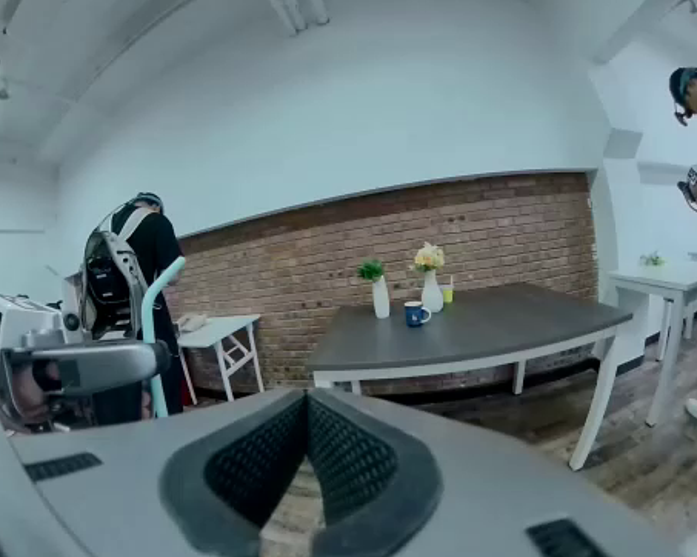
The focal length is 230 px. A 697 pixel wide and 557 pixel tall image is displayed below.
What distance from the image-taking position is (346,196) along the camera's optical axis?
132.6 cm

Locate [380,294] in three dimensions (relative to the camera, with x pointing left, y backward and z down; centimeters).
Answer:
(-15.6, -112.1, 7.7)

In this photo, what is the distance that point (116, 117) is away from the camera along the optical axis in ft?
4.646

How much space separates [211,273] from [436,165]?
5.626ft

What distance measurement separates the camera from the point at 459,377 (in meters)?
1.489

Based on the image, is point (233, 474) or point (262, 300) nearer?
point (233, 474)

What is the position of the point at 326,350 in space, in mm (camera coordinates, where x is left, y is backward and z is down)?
(75, -829, 263)

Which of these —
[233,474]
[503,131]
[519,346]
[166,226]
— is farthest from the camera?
[503,131]

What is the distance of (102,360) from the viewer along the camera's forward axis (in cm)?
10.0

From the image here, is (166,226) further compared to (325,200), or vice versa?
(325,200)

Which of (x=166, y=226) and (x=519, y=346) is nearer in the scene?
(x=519, y=346)

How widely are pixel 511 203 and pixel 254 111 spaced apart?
178.0 cm

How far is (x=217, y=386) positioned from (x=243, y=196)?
5.284ft

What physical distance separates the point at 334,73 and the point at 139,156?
5.972 ft

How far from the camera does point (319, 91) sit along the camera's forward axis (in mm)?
1244

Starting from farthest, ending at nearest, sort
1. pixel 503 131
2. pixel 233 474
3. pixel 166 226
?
1. pixel 503 131
2. pixel 166 226
3. pixel 233 474

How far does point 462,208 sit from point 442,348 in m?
0.998

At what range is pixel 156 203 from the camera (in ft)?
3.005

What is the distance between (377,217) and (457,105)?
2.811 feet

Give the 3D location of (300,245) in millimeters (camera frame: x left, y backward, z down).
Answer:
(312, -1500, -220)

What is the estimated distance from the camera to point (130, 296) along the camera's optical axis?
0.667 metres

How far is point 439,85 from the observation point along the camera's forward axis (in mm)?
1170

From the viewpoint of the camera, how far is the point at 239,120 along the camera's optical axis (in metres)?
1.313
